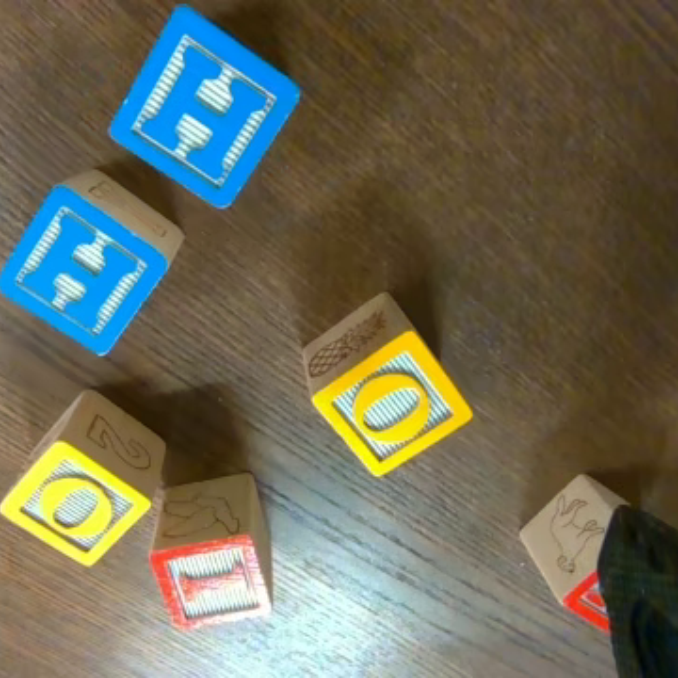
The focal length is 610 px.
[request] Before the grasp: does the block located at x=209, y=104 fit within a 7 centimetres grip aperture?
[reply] Yes
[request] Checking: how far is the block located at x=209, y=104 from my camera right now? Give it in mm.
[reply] Approximately 125 millimetres
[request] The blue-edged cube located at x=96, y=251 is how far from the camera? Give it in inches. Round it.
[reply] Approximately 5 inches
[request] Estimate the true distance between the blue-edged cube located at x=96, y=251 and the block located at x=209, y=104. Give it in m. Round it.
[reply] Approximately 0.04 metres
